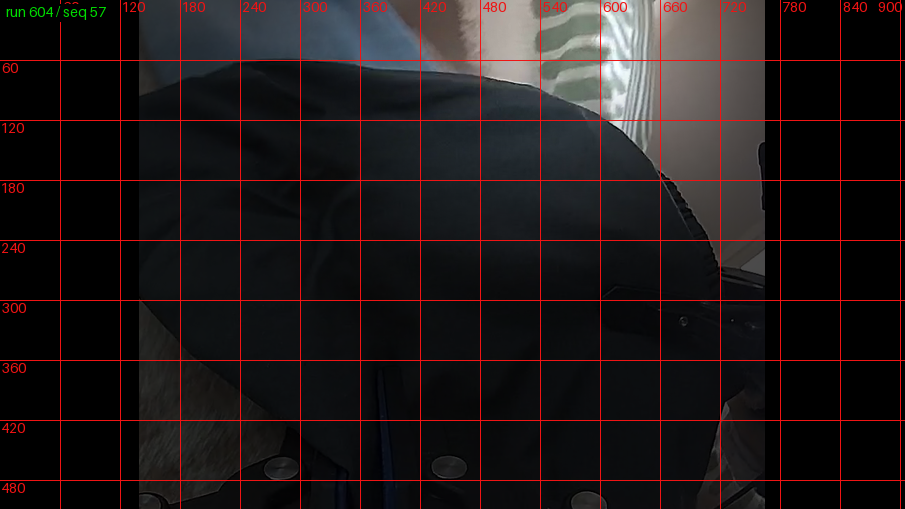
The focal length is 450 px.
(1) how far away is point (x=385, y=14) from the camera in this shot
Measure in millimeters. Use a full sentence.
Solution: The picture puts point (x=385, y=14) at a depth of 358 millimeters.
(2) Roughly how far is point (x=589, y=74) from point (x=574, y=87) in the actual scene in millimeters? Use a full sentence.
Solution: Measured in 3D, the distance from point (x=589, y=74) to point (x=574, y=87) is 28 millimeters.
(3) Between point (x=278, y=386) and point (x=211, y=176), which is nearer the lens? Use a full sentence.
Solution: Of point (x=278, y=386) and point (x=211, y=176), the one nearer the lens is point (x=278, y=386).
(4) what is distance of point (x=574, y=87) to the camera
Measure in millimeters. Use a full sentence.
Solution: The z-distance from the camera to point (x=574, y=87) is 547 millimeters.
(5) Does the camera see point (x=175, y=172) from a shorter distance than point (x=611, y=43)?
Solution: Yes
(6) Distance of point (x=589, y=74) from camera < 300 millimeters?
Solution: No
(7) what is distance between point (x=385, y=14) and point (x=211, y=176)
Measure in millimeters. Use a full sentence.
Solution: Point (x=385, y=14) and point (x=211, y=176) are 300 millimeters apart.
